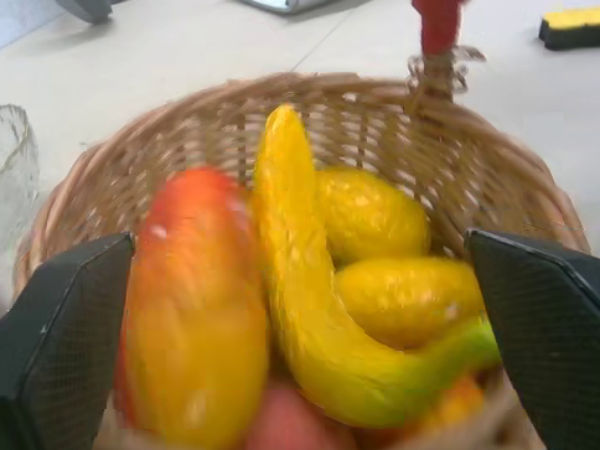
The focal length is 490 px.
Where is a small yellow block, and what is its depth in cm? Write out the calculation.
Position in the image: (590, 26)
Opposite edges: (588, 7), (591, 48)
Size in pixels = √((591 - 588)² + (48 - 7)²) = 41 px
Real size ≈ 3.7 cm
Distance = focal length · real size / size in pixels = 490 · 3.7 / 41 = 44.2 cm
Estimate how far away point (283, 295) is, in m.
0.176
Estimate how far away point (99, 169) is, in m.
0.213
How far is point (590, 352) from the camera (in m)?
0.065
